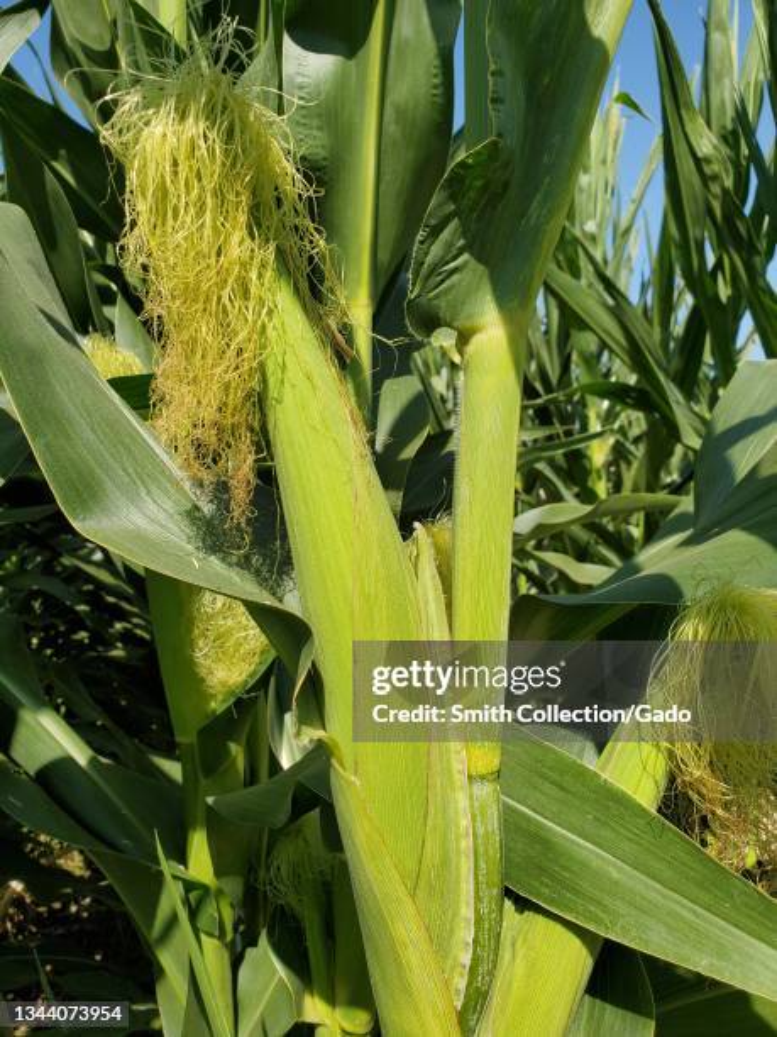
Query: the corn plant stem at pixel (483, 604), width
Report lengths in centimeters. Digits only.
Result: 1.8
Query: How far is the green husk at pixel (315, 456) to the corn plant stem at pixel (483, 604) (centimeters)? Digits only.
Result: 7.3
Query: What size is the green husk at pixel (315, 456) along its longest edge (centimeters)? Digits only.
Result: 32.0
